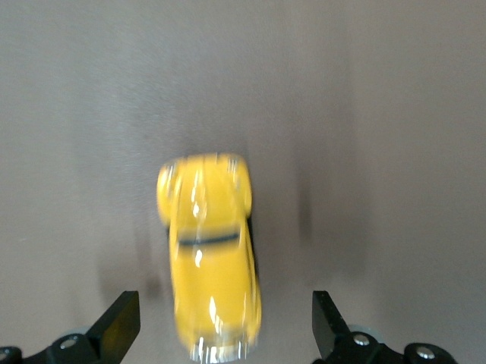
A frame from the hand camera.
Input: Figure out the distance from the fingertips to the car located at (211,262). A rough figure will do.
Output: Roughly 0.04 meters.
